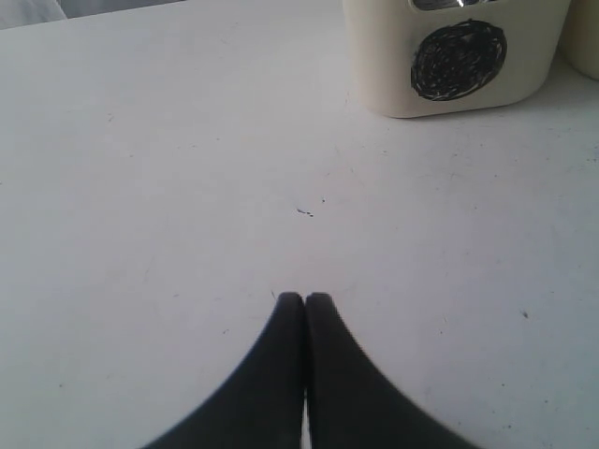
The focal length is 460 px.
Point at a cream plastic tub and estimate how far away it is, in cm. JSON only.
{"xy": [442, 60], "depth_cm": 32.8}
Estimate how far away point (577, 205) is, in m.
0.289
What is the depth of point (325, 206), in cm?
32.1
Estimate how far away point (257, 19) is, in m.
0.571
